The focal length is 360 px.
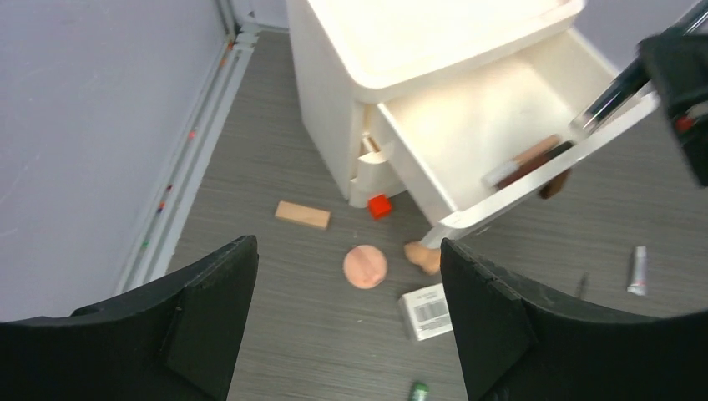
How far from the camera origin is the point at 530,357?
0.075m

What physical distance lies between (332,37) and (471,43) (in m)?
0.129

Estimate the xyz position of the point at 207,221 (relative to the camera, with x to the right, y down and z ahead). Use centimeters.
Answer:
(-21.0, 2.7, 51.7)

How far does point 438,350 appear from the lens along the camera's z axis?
458 millimetres

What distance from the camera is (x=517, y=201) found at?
1.071ft

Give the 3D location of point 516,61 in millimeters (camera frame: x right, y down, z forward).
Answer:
(201, -174, 442)

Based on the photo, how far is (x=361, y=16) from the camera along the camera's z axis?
356 mm

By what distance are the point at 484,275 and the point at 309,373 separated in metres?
0.400

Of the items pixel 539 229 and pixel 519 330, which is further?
pixel 539 229

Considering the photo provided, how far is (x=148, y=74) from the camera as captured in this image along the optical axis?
50.8 cm

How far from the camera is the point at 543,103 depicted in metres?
0.422

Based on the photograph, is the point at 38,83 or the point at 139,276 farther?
the point at 139,276

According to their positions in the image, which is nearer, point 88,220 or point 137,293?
point 137,293

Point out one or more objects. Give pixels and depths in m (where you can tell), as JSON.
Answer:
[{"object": "pink round puff", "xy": [364, 266], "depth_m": 0.487}, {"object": "peach sponge", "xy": [423, 256], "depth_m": 0.475}, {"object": "clear barcoded box", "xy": [427, 311]}]

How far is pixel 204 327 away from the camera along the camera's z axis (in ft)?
0.320

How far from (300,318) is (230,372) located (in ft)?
1.185

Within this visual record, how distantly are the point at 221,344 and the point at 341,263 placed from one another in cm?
39.1

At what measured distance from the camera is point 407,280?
49.2 centimetres
